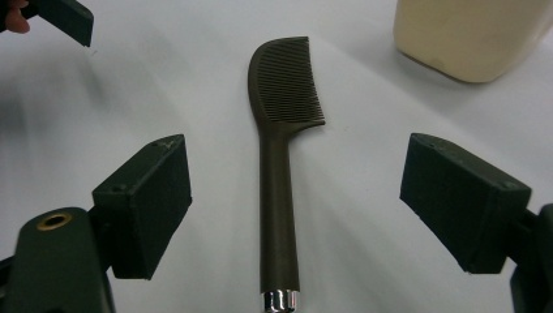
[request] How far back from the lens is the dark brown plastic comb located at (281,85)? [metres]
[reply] about 0.220 metres
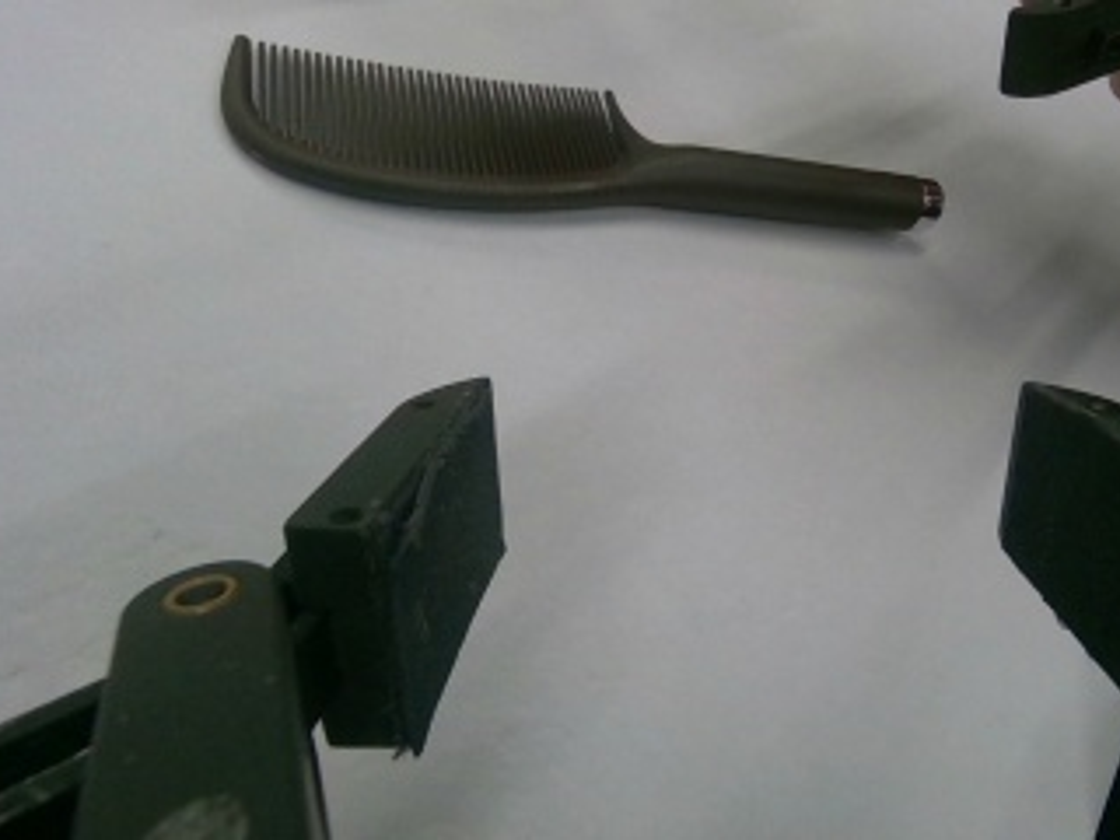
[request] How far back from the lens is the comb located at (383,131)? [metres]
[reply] about 0.201 metres
